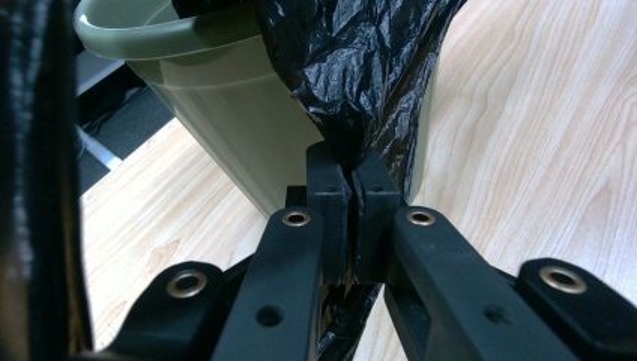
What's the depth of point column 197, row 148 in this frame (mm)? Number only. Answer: 405
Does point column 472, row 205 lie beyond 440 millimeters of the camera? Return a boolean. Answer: False
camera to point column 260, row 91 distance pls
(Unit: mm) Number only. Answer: 145
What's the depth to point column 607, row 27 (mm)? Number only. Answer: 360
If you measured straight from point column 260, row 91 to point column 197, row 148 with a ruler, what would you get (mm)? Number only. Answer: 288
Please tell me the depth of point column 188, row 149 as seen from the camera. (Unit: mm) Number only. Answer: 409
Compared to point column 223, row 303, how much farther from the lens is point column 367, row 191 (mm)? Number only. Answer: 25
